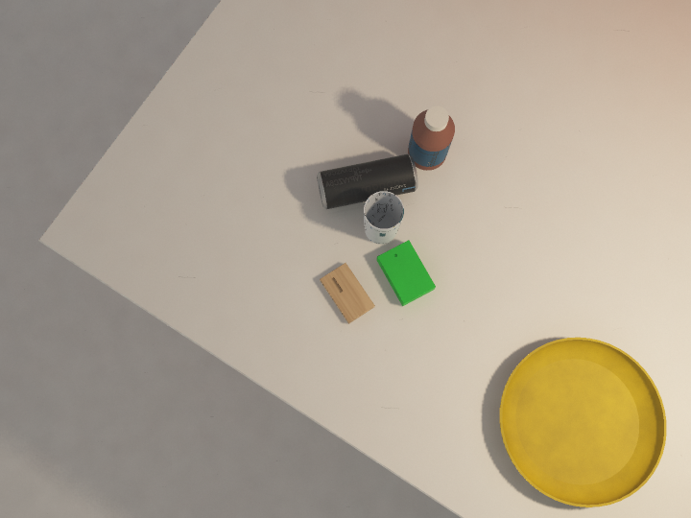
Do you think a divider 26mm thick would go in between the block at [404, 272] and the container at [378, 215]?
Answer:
no
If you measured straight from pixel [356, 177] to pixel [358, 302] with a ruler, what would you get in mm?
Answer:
169mm
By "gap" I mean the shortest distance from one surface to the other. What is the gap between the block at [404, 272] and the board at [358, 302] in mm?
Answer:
34mm
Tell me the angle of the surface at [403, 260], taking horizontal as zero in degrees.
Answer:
0 deg
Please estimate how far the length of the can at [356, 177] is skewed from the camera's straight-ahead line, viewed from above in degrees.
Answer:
78 deg
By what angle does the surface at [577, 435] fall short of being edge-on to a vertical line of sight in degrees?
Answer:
90 deg
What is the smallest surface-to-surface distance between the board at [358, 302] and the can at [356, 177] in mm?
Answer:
77mm
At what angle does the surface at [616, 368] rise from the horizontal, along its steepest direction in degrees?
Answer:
24 deg
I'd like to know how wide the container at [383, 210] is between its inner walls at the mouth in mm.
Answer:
50mm
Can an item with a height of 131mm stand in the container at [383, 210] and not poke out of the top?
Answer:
no
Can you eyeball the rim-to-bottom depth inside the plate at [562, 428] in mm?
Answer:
24mm
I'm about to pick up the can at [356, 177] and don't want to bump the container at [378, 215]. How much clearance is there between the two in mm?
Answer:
12mm
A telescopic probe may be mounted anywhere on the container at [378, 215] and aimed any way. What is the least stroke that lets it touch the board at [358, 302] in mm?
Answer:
48mm
